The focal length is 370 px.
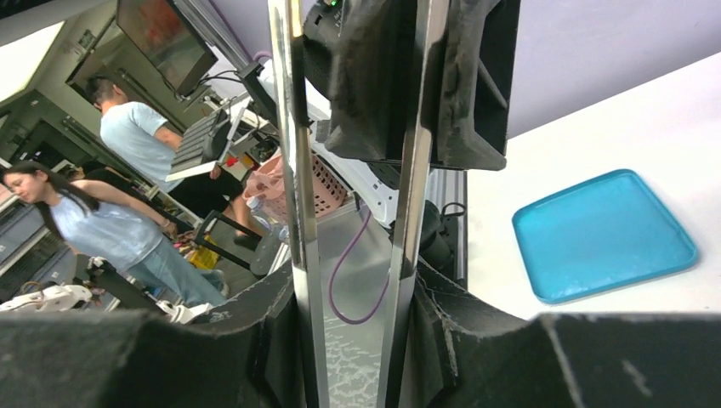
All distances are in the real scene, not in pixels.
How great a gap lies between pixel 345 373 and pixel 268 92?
466 mm

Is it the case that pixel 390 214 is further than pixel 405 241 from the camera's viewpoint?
Yes

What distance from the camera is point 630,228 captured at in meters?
0.486

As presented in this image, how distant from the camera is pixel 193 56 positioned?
0.695 meters

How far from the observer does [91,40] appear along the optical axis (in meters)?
4.095

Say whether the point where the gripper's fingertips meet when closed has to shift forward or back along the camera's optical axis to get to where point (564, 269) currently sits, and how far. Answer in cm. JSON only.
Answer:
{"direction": "forward", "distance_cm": 35.6}

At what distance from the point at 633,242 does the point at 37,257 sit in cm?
412.6

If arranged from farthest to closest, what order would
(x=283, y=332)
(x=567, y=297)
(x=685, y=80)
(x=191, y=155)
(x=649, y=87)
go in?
(x=191, y=155)
(x=649, y=87)
(x=685, y=80)
(x=567, y=297)
(x=283, y=332)

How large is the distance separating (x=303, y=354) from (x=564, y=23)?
0.757 m

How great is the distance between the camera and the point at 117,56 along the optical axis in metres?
4.237

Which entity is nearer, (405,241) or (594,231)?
(405,241)

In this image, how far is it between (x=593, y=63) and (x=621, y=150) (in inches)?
8.10

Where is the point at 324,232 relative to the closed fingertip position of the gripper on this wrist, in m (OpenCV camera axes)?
(-0.091, 0.057, 0.850)

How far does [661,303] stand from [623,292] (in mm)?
37

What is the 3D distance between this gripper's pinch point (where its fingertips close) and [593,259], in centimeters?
46.6

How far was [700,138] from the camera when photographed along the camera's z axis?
51.0 cm

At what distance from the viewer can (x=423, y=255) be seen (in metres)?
0.615

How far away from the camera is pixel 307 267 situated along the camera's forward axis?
3.44 inches

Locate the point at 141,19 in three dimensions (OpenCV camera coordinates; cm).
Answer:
(-43.3, -37.2, 72.7)

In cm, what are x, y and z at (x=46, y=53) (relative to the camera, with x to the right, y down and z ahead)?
(-330.2, -160.1, 385.5)

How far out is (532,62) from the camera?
2.300ft

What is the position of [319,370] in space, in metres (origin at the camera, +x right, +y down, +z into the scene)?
(-0.010, 0.044, 0.098)

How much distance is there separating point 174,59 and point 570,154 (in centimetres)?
78.3

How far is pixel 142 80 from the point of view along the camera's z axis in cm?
439.8

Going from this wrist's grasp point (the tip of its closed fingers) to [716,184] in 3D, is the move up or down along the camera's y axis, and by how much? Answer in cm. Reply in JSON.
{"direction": "up", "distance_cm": 4.3}

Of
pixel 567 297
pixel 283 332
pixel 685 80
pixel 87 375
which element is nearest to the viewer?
pixel 87 375
